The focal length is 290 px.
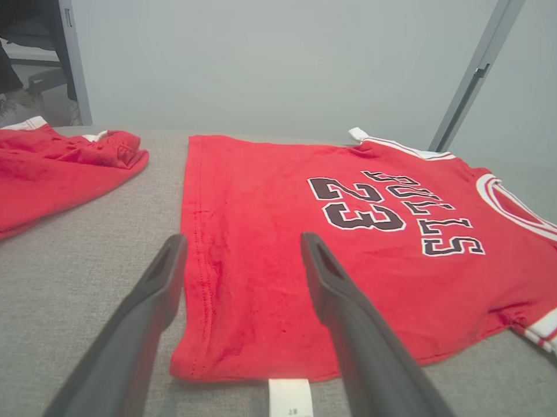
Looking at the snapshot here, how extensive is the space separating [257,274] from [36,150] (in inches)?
9.58

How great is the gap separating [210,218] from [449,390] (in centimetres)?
20.8

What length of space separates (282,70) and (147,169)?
0.50 metres

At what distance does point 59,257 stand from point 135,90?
59.3cm

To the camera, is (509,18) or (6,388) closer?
(6,388)

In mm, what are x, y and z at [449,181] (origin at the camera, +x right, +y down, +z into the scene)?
(221, -35, 393)

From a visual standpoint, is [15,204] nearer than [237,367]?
No

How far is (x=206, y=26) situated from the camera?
605 mm

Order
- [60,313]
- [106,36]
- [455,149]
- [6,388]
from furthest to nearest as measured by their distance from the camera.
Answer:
1. [455,149]
2. [106,36]
3. [60,313]
4. [6,388]

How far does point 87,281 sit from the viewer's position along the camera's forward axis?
0.19 m

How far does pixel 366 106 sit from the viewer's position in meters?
0.78

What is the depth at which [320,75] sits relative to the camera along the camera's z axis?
71.0cm

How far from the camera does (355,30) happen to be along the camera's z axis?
66.4 cm

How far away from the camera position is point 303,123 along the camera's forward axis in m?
0.78

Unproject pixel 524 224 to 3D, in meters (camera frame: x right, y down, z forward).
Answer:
(0.267, 0.017, 0.333)

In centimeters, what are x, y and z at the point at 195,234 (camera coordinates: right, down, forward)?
(-6.9, 2.2, 23.5)

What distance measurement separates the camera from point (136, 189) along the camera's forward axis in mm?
276

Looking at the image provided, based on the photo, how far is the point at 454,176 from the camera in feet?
1.35

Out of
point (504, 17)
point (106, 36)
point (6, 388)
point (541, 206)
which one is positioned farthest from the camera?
point (504, 17)

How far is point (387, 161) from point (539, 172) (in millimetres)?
349

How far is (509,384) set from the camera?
20.0 centimetres

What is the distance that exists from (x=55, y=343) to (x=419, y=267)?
269mm

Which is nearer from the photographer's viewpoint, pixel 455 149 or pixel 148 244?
pixel 148 244
